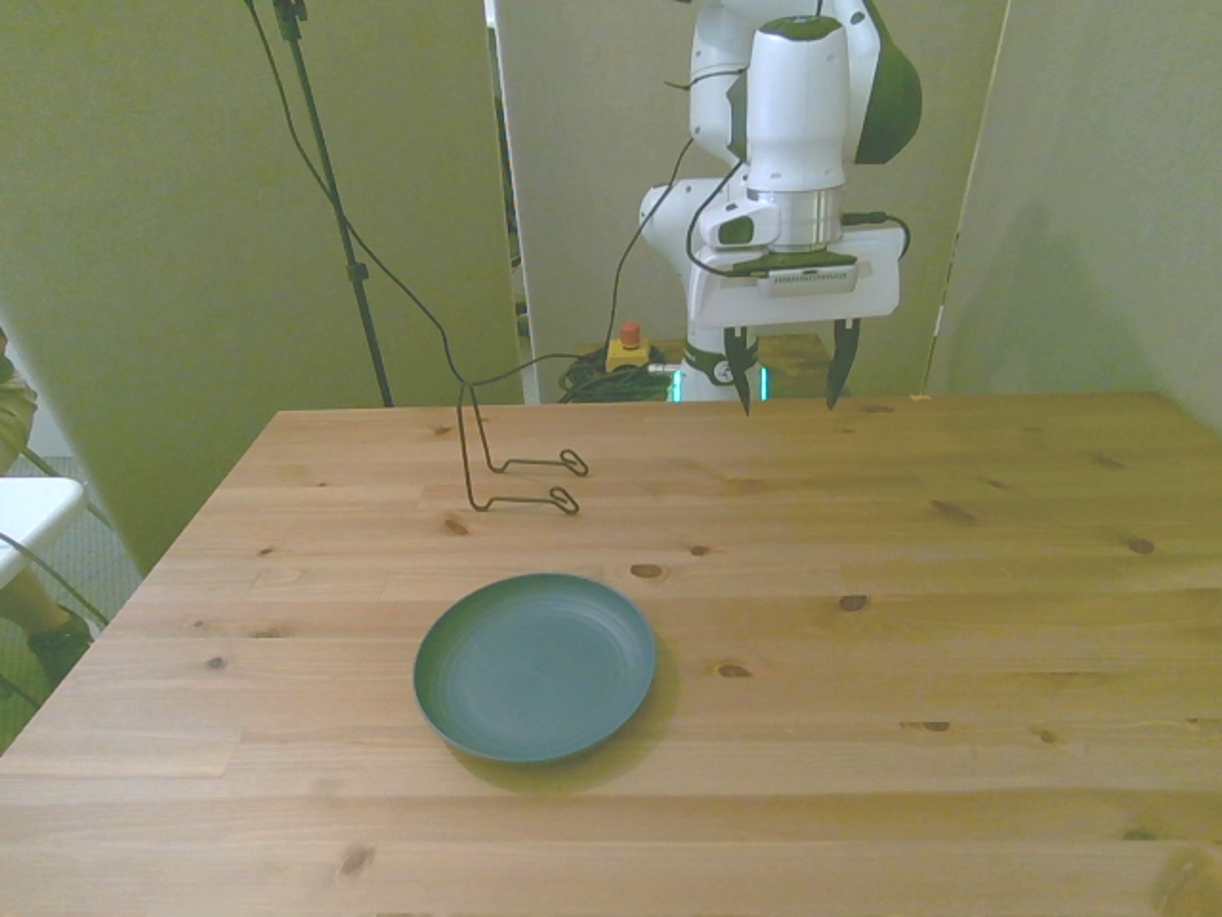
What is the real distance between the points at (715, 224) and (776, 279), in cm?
7.9
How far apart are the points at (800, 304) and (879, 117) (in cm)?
17.9
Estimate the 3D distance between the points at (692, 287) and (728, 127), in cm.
15.2
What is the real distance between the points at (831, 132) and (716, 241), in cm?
12.6
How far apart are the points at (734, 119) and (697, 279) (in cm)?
14.6
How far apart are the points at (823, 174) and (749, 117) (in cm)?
8.2
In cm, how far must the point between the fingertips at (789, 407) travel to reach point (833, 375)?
5.6
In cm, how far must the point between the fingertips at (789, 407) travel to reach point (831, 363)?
6.1
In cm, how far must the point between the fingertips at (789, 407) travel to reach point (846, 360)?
7.5
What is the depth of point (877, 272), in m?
0.694
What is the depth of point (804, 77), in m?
0.597
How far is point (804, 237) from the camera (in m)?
0.655
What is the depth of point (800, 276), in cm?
69.9
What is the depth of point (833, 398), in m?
0.761
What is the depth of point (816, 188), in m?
0.636
